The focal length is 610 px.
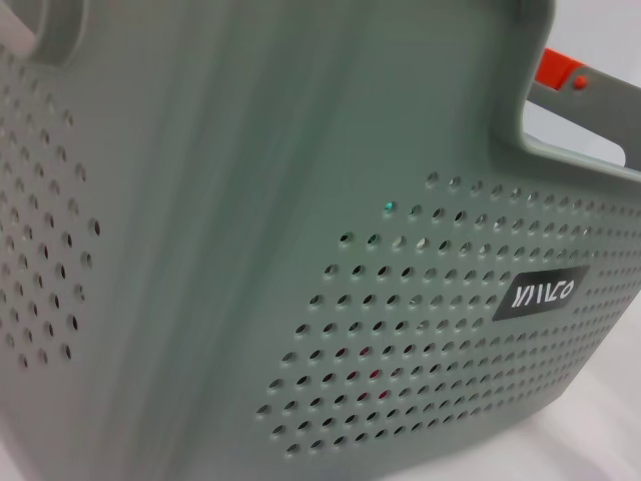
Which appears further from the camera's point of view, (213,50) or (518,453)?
(518,453)

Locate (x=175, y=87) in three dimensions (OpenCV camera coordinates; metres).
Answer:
(-0.030, -0.034, 0.133)

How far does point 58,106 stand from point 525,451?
0.954 ft

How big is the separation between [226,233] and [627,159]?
33.9 cm

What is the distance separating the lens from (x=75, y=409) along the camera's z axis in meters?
0.175

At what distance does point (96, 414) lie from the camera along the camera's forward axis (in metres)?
0.170

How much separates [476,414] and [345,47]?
0.652 ft

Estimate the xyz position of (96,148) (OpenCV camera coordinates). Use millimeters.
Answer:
(-55, -24, 155)

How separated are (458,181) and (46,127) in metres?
0.115

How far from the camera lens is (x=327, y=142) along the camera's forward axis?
13.7 centimetres

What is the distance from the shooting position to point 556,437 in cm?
36.1

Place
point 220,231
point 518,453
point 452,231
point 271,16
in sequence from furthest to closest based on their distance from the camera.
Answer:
point 518,453 > point 452,231 > point 220,231 > point 271,16

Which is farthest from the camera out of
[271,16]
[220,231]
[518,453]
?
[518,453]

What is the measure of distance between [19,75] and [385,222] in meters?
0.114

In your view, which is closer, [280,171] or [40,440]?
[280,171]

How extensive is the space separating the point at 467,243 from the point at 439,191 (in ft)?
0.096

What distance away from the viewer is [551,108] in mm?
430

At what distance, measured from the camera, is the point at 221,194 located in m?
0.137

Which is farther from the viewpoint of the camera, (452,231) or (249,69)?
(452,231)

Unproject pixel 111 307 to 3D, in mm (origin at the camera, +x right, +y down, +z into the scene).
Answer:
(-53, 16, 159)

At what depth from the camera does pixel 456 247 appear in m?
0.188

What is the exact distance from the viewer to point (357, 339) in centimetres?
18.7

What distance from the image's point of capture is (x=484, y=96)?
0.510ft
